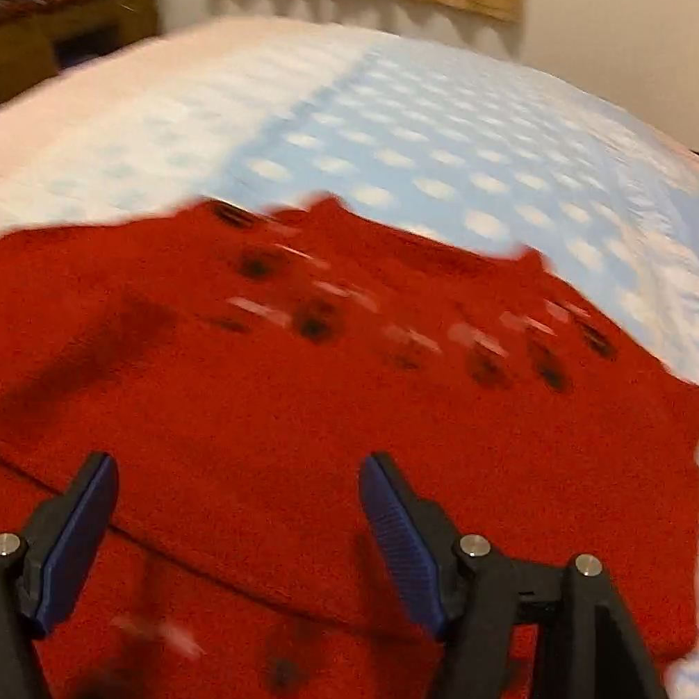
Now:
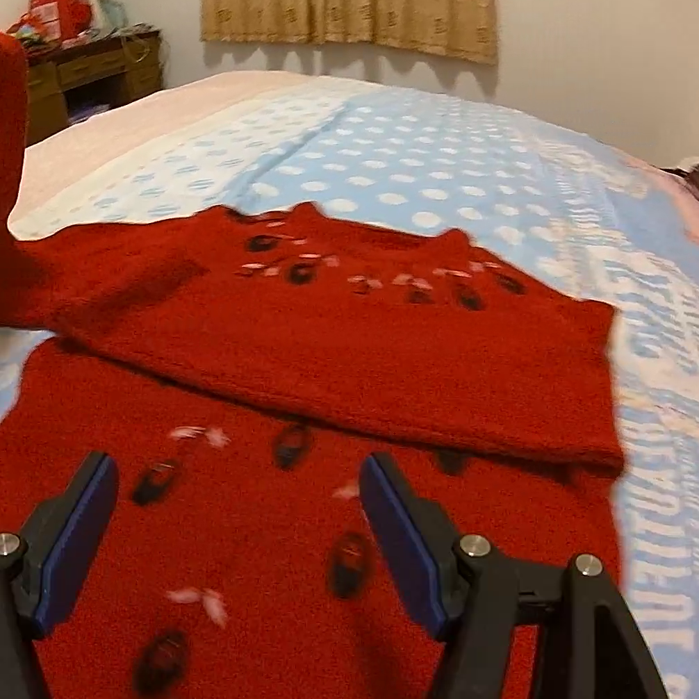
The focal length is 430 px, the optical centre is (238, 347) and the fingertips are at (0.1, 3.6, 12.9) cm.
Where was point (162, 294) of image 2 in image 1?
[128, 367]
